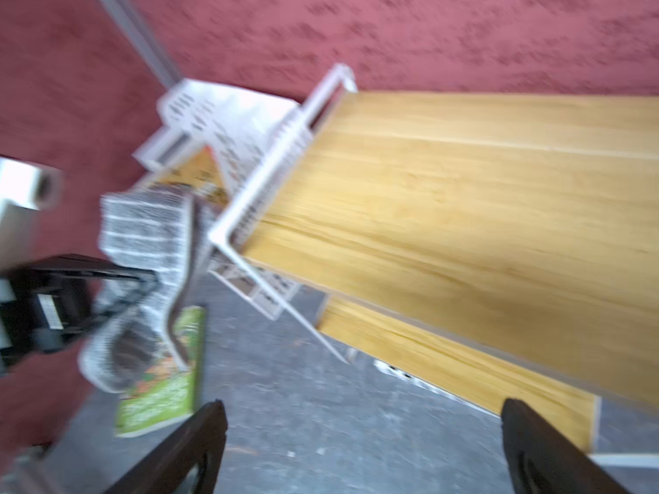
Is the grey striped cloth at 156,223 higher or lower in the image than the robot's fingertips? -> higher
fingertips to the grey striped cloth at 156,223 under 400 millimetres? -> yes
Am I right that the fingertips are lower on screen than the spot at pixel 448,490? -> no
